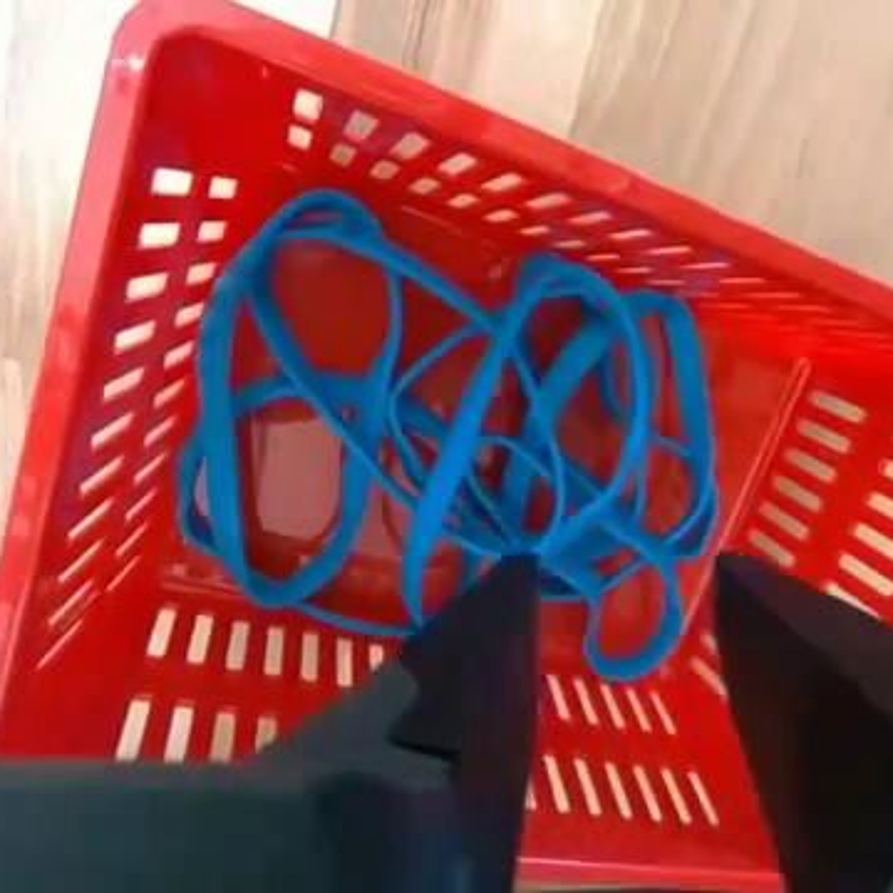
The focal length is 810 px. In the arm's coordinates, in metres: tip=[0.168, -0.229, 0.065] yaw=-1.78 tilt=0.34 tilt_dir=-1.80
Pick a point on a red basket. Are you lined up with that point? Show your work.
Red basket: at (891, 417)
Spot straight below the gripper: (498, 449)
Offset right in the picture ≈ 0.075 m
Offset up in the picture ≈ 0.006 m
Picture right, in the arm's axes = (cos(yaw), sin(yaw)) = (cos(-1.78), sin(-1.78)) = (-0.208, -0.978)
Picture up, in the arm's axes = (-sin(yaw), cos(yaw)) = (0.978, -0.208)
Move = offset right * picture right + offset up * picture up = 0.075 * (-0.208, -0.978) + 0.006 * (0.978, -0.208) = (-0.010, -0.075) m
Target = tip + move = (0.168, -0.229) + (-0.010, -0.075) = (0.158, -0.304) m
Length of the move = sqrt((-0.010)^2 + (-0.075)^2) = 0.076 m
Lined up (within 0.02 m)? 0.076 >= 0.02, so no
